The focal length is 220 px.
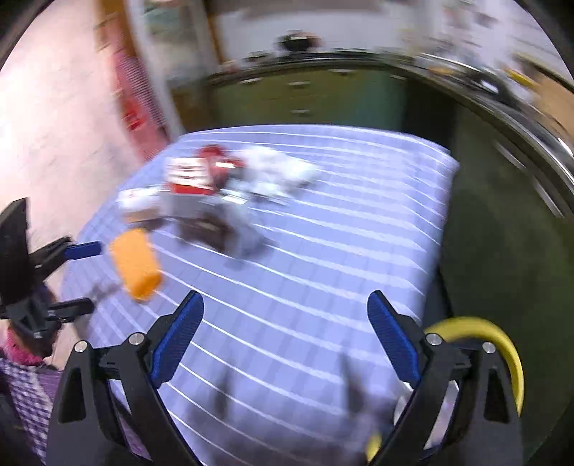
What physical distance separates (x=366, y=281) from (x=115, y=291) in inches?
13.90

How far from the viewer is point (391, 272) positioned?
0.708ft

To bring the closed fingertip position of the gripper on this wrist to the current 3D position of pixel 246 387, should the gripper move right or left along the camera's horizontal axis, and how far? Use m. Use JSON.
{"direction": "left", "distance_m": 0.035}

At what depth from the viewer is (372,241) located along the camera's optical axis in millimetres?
247

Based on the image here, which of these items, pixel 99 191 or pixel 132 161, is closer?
pixel 99 191

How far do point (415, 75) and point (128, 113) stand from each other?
5.121 ft

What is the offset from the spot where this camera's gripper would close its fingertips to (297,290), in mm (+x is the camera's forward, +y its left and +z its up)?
(94, -13, -21)

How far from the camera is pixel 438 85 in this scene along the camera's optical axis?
1.948ft

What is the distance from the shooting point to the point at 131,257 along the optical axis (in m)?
0.267

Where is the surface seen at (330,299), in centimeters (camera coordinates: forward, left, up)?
(21.1, -4.6, -6.4)

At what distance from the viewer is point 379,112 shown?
132.6cm

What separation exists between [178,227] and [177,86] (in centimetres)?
118.8

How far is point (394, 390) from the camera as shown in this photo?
13.9 cm

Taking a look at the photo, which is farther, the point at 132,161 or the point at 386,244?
the point at 132,161

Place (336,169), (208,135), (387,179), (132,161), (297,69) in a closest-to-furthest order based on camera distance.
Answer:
1. (387,179)
2. (336,169)
3. (208,135)
4. (132,161)
5. (297,69)

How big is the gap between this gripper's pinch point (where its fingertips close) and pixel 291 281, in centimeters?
10.3

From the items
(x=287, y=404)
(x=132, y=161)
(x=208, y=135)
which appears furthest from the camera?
(x=132, y=161)

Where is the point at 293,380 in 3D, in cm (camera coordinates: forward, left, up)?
(16.4, -0.9, -12.7)

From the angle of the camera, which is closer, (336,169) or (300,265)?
(300,265)

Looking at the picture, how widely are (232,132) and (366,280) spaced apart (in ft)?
1.516

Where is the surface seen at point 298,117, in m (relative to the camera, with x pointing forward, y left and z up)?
(1.458, -0.103, 0.869)

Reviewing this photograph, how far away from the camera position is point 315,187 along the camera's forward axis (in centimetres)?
32.8

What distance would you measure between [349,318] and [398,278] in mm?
69

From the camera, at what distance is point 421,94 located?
0.769m

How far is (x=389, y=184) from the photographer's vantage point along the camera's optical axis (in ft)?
1.007

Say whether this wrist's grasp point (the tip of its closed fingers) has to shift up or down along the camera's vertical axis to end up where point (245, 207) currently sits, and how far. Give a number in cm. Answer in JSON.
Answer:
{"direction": "up", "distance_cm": 6.5}

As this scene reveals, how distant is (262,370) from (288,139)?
1.339 feet
